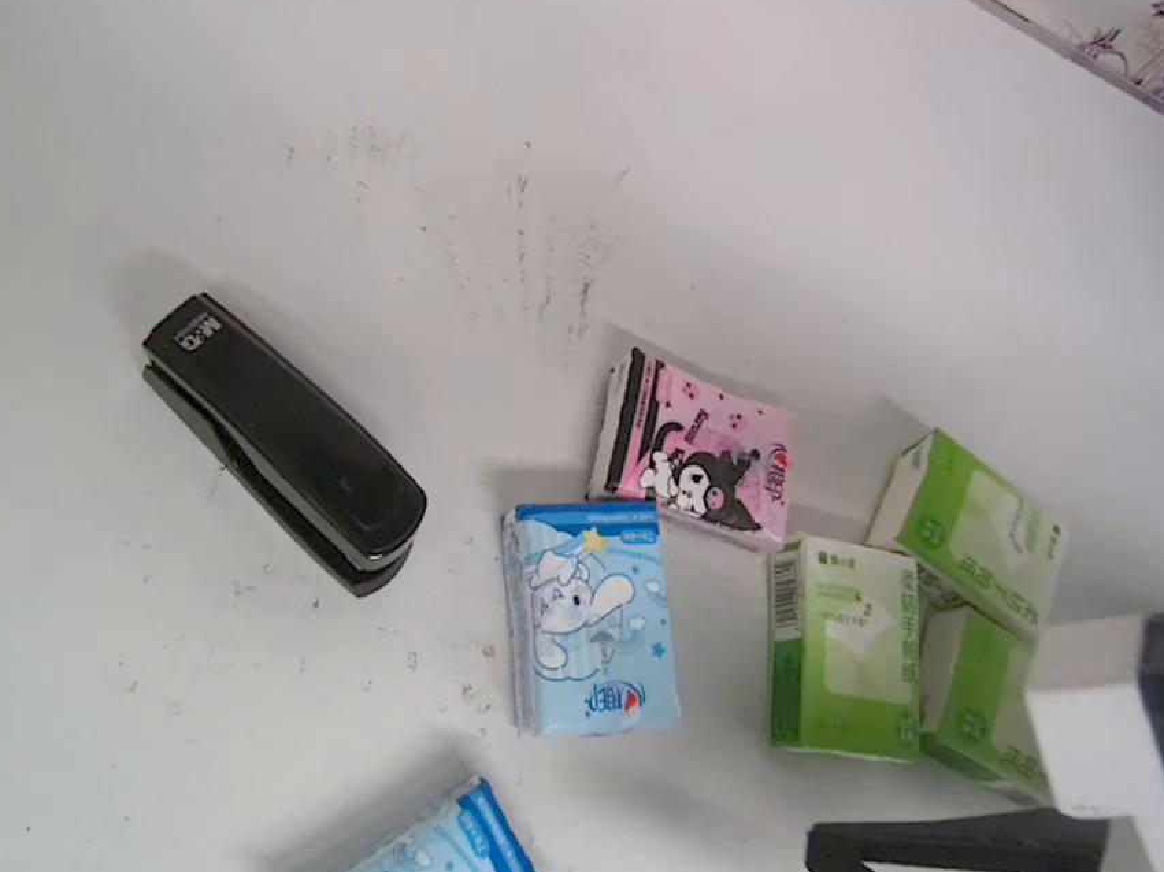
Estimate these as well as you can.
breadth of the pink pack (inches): 2
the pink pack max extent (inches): 3
